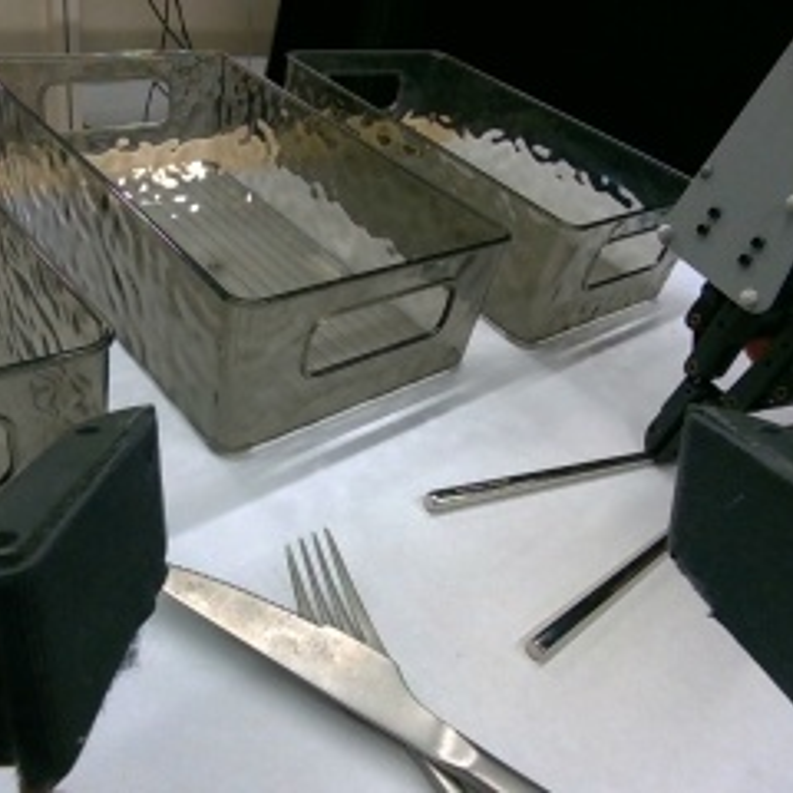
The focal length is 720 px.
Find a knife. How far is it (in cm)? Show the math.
Pixel: (351, 672)
Opposite edges: (340, 702), (373, 652)
Size in pixels = √((373 - 340)² + (702 - 652)²) = 60 px
Real size ≈ 1.8 cm
Distance from the camera = focal length × real size / size in pixels = 720 × 1.8 / 60 = 21.6 cm
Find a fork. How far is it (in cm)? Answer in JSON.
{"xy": [325, 603], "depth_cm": 25.1}
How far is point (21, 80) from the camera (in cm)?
39.9
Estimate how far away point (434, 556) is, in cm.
27.7
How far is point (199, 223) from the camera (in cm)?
43.5
